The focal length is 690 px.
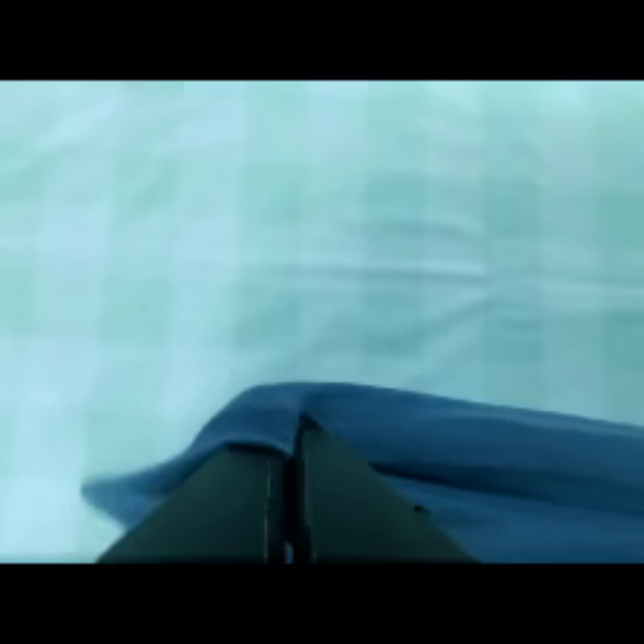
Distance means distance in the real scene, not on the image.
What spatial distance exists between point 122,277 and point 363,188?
0.166 meters

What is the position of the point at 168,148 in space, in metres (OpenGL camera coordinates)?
(-0.085, 0.120, -0.446)

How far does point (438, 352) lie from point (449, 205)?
100 millimetres

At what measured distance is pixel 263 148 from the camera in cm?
45.6

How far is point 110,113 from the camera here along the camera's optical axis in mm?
445

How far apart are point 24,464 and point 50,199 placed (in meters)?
0.163

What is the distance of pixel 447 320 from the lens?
0.442 m

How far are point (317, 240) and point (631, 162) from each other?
228mm

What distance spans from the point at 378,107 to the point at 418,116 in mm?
28

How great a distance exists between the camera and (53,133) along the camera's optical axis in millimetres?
440

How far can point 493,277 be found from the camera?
1.480ft

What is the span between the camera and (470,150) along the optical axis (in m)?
0.470

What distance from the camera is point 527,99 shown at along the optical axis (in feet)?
1.584

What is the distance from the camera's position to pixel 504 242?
1.499 ft

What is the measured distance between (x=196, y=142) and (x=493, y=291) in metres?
0.217

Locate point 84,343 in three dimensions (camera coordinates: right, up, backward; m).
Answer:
(-0.130, -0.006, -0.419)

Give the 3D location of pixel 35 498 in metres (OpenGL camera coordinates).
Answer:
(-0.153, -0.096, -0.401)

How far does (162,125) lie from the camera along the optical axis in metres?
0.448
